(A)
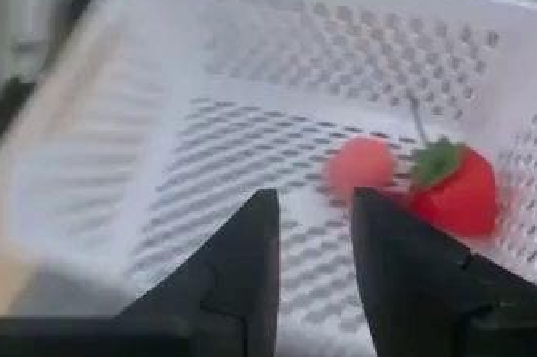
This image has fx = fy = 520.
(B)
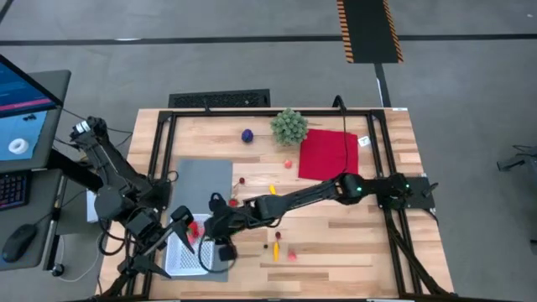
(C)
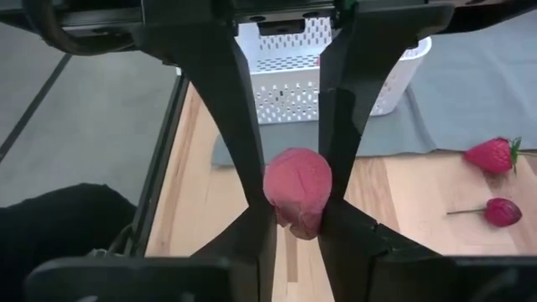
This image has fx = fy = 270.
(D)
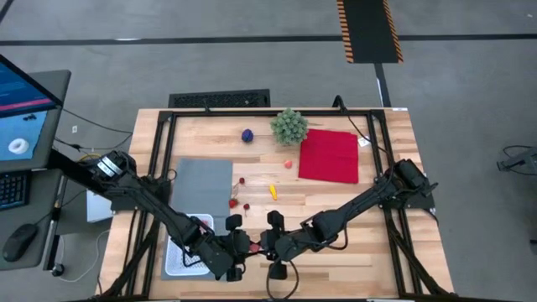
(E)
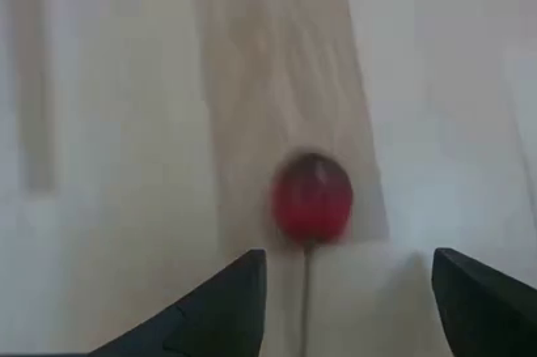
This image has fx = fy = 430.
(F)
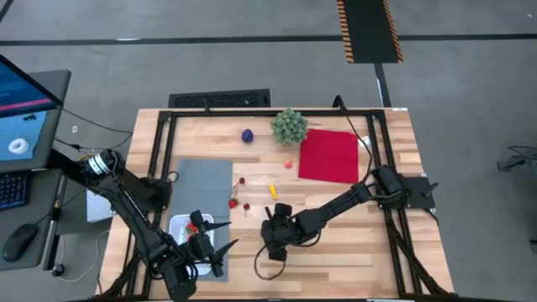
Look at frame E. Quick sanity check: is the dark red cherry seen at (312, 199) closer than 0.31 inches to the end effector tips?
no
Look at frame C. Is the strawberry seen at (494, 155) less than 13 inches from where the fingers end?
yes
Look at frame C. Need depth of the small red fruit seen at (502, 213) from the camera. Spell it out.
nine inches
